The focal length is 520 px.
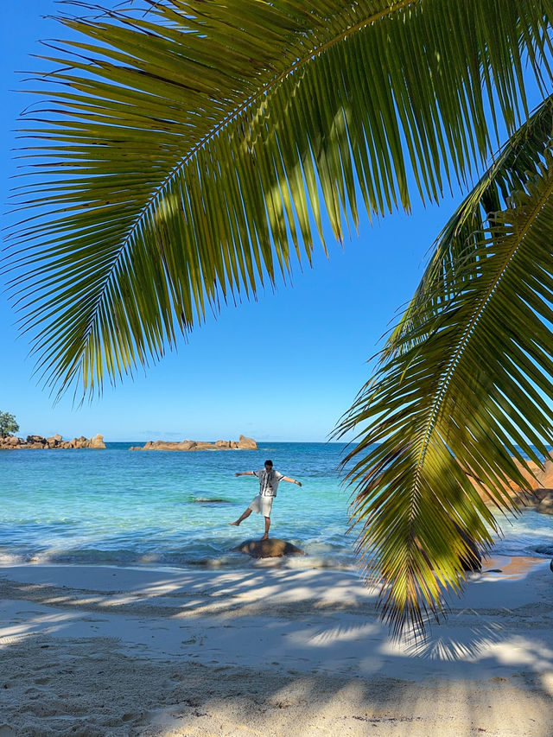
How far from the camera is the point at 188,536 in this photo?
1218 centimetres

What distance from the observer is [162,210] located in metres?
1.90

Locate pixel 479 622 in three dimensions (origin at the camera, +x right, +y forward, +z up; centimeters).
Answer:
(227, 583, -284)

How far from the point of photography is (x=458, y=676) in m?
4.15

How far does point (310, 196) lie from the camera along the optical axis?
1961 mm

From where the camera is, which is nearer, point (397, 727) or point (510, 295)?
point (510, 295)

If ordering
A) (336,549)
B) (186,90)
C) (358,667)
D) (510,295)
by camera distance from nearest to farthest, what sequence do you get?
(186,90), (510,295), (358,667), (336,549)

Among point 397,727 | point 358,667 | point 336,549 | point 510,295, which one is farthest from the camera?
point 336,549

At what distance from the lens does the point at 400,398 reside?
232cm

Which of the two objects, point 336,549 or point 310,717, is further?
point 336,549

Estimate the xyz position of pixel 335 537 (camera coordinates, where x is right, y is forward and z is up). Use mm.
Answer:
(1366, 12055, -3909)

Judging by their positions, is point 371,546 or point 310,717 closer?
point 371,546

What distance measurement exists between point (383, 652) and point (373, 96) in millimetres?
4493

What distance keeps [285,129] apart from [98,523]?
14.3 metres

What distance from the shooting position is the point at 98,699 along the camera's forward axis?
3.50 metres

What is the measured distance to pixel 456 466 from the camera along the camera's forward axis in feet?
7.47

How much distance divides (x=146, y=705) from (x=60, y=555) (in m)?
7.45

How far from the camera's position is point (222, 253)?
198cm

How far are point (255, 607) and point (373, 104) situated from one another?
5.83 m

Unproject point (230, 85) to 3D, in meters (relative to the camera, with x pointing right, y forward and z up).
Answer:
(-0.16, 1.76, 0.96)

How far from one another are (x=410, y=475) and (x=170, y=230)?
1500 millimetres

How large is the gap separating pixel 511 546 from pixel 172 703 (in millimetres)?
9766

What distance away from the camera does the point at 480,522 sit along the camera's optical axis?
89.4 inches
